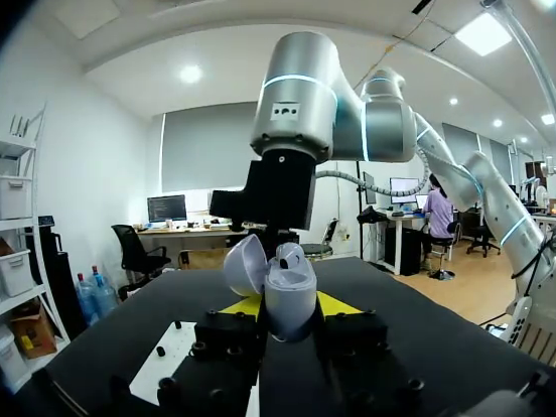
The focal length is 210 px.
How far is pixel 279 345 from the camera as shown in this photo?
26.1 cm

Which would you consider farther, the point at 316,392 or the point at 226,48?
the point at 226,48

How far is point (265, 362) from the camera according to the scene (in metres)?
0.225

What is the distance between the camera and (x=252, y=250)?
0.352 ft

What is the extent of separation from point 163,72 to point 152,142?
134.7 cm

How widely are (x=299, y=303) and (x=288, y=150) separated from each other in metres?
0.155

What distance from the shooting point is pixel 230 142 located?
9.285 feet

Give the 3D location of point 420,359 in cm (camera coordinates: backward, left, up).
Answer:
(-17.0, -17.7, -19.0)

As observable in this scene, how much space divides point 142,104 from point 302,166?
3.135 m

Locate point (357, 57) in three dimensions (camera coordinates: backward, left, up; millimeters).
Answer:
(-1703, -799, 1593)

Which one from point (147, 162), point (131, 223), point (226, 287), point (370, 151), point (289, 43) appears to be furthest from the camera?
point (147, 162)

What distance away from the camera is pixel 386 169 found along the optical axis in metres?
2.802

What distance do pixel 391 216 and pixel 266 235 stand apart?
2312 millimetres

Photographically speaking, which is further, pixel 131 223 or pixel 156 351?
pixel 131 223

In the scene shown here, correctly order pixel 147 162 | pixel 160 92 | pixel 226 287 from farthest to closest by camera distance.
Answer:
pixel 147 162 → pixel 160 92 → pixel 226 287

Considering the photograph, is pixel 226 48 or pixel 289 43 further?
pixel 226 48

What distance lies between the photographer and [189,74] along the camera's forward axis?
187.3 cm

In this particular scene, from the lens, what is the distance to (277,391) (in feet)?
0.556

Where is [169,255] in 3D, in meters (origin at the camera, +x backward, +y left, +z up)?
(-2.615, 1.503, -0.634)

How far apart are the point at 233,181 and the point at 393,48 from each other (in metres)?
2.540

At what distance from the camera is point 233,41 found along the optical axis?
1464 millimetres

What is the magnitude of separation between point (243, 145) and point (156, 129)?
4.823 ft

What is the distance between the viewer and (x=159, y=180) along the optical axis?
2770mm
